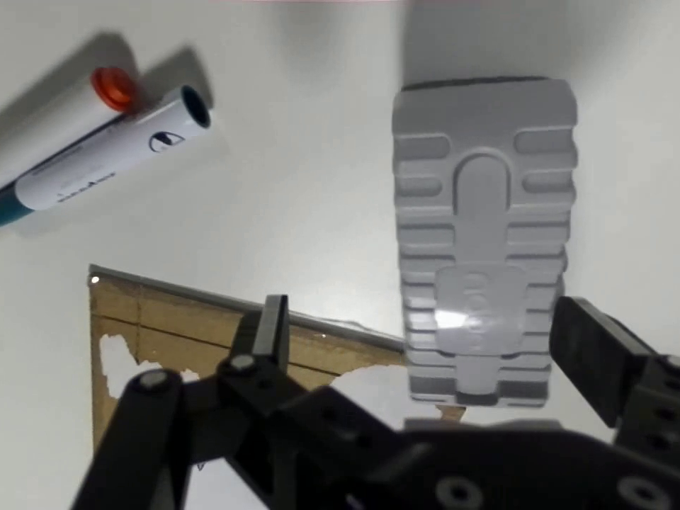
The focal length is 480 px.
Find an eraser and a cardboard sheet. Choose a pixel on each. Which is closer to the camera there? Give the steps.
Eraser: at (481, 233), depth: about 15.9 cm
Cardboard sheet: at (168, 319), depth: about 25.6 cm
Comparison: 15.9 < 25.6
Closer: eraser
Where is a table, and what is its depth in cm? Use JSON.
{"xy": [673, 177], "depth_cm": 19.6}
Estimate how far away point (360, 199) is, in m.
0.212
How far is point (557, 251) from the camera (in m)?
0.157
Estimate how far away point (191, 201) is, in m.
0.220
